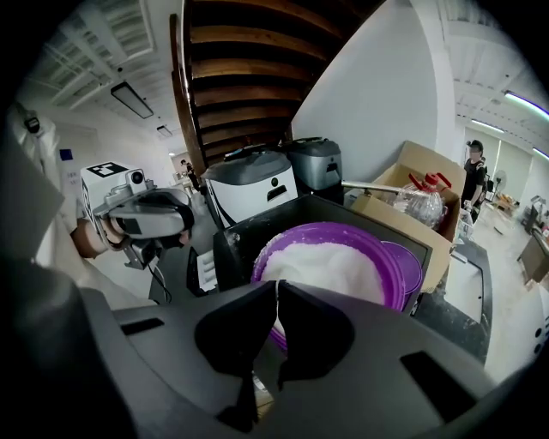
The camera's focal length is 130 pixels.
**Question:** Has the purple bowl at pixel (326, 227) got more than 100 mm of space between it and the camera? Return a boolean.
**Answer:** True

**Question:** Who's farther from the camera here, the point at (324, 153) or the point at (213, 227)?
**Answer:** The point at (213, 227)

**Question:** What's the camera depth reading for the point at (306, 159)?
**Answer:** Roughly 1028 mm

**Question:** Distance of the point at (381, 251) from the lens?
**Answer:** Roughly 138 mm

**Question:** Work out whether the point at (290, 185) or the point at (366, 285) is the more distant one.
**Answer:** The point at (290, 185)

